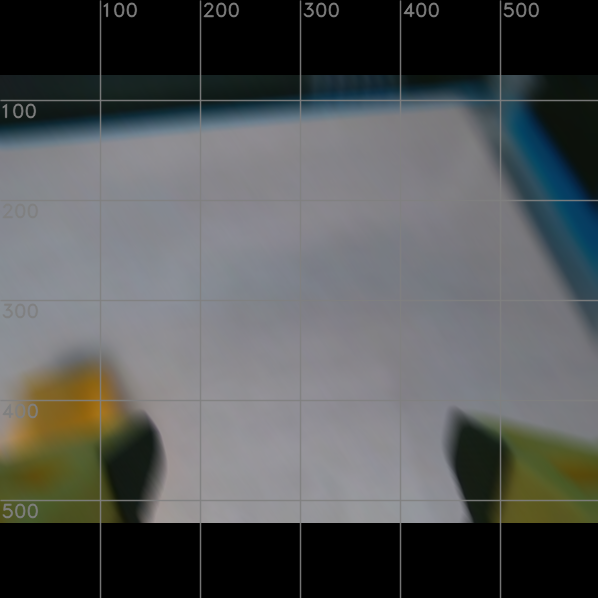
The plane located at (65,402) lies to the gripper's left.
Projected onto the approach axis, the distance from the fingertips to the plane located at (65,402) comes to 0.164 m.
